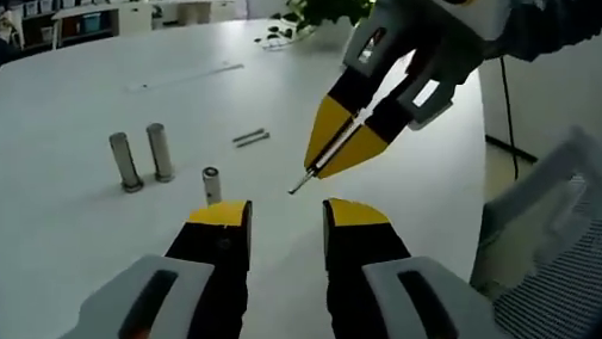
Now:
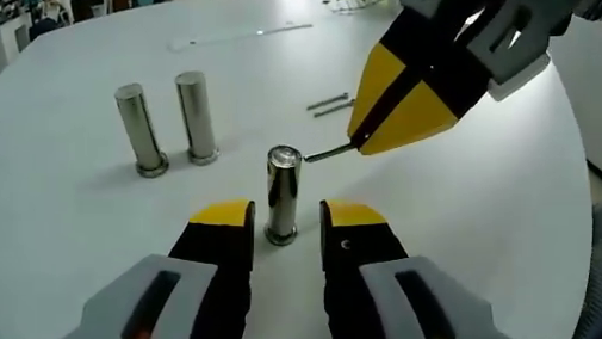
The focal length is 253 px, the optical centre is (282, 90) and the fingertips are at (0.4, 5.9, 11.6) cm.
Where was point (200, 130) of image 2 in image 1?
[163, 160]
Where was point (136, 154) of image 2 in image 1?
[122, 176]
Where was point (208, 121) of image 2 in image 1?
[167, 153]
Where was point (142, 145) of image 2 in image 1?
[126, 171]
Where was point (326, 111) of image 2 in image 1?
[246, 142]
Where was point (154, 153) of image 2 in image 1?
[134, 175]
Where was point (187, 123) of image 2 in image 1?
[155, 156]
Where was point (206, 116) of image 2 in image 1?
[166, 151]
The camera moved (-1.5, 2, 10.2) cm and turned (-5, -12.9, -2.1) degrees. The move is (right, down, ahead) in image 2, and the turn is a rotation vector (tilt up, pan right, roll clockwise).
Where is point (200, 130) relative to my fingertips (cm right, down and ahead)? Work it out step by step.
Match in image 1: (163, 160)
Lens distortion: too large to triangulate
Depth by eye ≈ 16.3 cm
Right of the camera ≈ -5.5 cm
Down from the camera ≈ 2.7 cm
From the fingertips = (right, down, depth) - fingertips = (-5.5, 2.7, 16.3) - (0.4, 5.9, 11.6) = (-5.9, -3.2, 4.7) cm
Between the fingers? no
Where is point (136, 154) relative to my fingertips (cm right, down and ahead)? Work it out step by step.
Match in image 1: (122, 176)
Lens distortion: too large to triangulate
Depth by eye ≈ 15.0 cm
Right of the camera ≈ -10.1 cm
Down from the camera ≈ 4.4 cm
From the fingertips = (right, down, depth) - fingertips = (-10.1, 4.4, 15.0) - (0.4, 5.9, 11.6) = (-10.5, -1.5, 3.4) cm
Between the fingers? no
